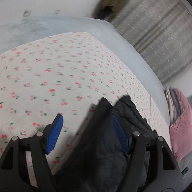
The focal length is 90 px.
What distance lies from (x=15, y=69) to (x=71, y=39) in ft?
0.88

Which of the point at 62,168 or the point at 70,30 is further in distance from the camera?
the point at 70,30

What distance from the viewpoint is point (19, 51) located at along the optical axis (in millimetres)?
165

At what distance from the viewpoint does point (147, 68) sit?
997 millimetres

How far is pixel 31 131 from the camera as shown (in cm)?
12.8

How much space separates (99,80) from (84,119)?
148 millimetres

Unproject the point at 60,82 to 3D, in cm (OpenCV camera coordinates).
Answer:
(-8.8, -3.3, 21.0)

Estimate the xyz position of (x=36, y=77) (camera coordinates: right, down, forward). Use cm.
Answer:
(-13.9, -4.3, 17.7)

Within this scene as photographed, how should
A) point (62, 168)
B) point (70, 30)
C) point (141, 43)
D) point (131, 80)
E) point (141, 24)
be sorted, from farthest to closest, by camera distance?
point (141, 43), point (141, 24), point (131, 80), point (70, 30), point (62, 168)

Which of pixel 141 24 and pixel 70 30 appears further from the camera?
pixel 141 24

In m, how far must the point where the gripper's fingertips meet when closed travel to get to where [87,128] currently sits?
0.07

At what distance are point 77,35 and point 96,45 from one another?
11.7 cm

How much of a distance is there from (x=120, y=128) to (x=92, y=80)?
0.688 ft

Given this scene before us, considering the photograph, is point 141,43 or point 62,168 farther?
point 141,43

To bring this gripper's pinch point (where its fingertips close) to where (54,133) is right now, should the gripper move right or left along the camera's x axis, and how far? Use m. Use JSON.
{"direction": "left", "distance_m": 0.029}

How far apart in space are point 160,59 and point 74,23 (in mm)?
2488

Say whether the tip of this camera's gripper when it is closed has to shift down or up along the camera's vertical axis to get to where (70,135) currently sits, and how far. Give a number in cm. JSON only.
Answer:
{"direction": "down", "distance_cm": 5.2}

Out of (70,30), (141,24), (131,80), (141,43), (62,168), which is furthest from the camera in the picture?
(141,43)

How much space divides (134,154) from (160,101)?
0.97m

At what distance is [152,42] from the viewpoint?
1717 millimetres

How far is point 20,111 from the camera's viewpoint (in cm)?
12.8

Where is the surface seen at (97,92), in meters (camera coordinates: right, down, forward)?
(0.005, -0.010, 0.270)

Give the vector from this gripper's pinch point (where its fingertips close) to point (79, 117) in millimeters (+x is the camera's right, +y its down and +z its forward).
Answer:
(-25, 20, 70)

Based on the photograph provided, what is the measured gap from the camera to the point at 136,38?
1.87 meters

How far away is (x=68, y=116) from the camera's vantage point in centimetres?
18.7

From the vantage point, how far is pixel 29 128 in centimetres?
12.7

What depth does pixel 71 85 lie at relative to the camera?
22.7cm
